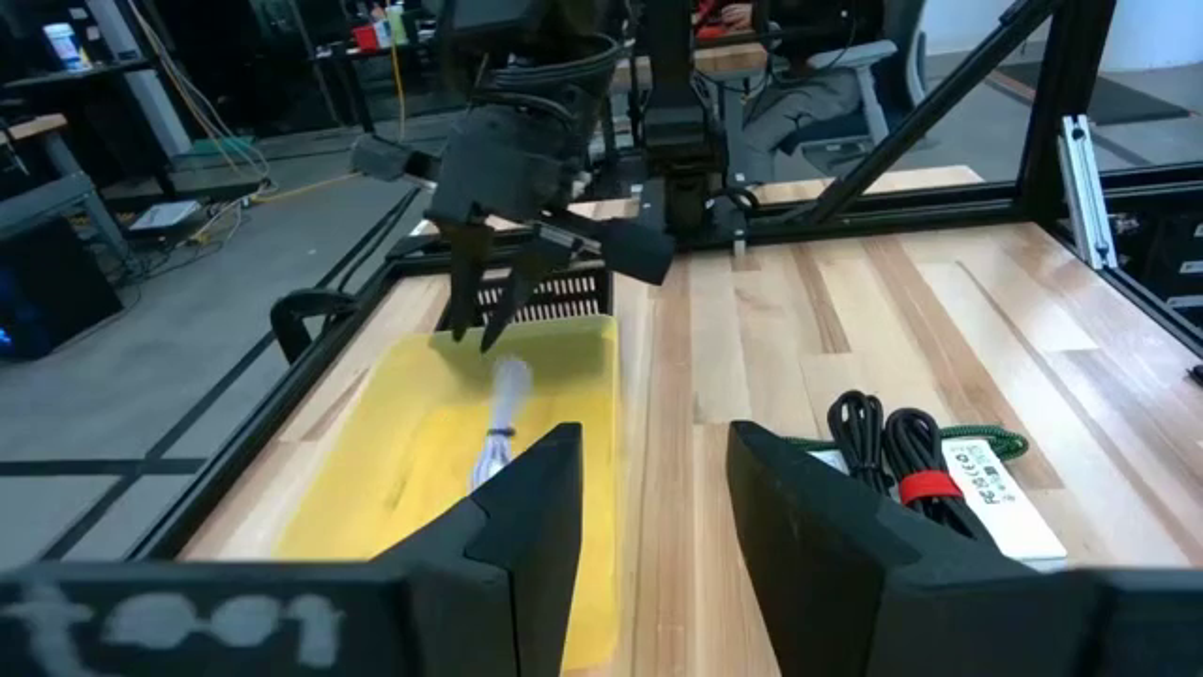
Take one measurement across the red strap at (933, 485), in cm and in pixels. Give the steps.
True span ≈ 2.6 cm
Opposite edges: (900, 490), (954, 482)
Apparent span = √((954 − 900)² + (490 − 482)²) = 55 px
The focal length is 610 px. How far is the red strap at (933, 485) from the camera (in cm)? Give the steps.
Distance from the camera = focal length × true span ÷ apparent span = 610 × 2.6 ÷ 55 = 28.8 cm
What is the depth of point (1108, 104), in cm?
343.1
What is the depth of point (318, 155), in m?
5.17
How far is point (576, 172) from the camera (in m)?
0.34
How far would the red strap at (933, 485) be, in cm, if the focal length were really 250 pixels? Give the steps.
Distance from the camera = focal length × true span ÷ apparent span = 250 × 2.6 ÷ 55 = 11.8 cm
